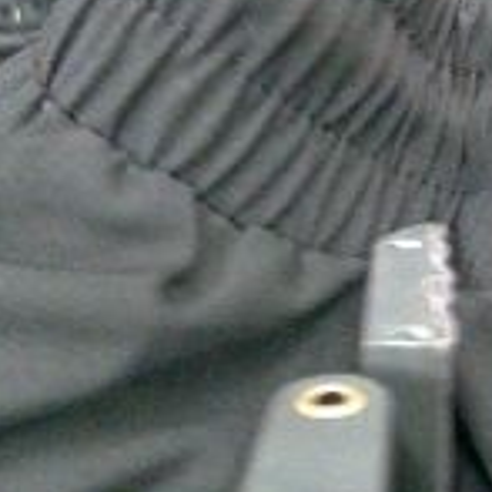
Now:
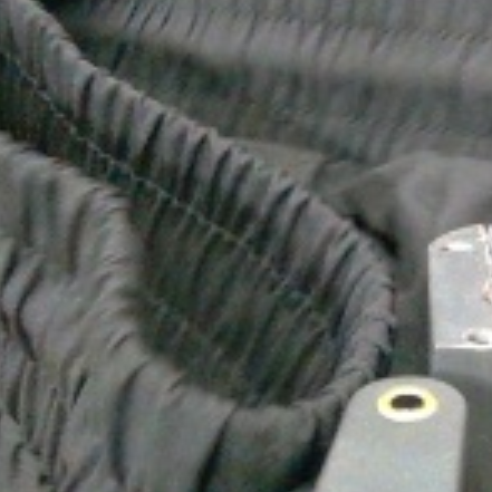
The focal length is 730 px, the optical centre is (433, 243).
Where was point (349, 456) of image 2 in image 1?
on the gripper
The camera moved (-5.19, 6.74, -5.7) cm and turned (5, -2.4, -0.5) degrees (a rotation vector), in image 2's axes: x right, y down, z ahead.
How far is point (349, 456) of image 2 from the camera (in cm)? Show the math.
Same point in image 1: it moves with the camera, so can't triangulate
Depth by eye ~ 6.6 cm
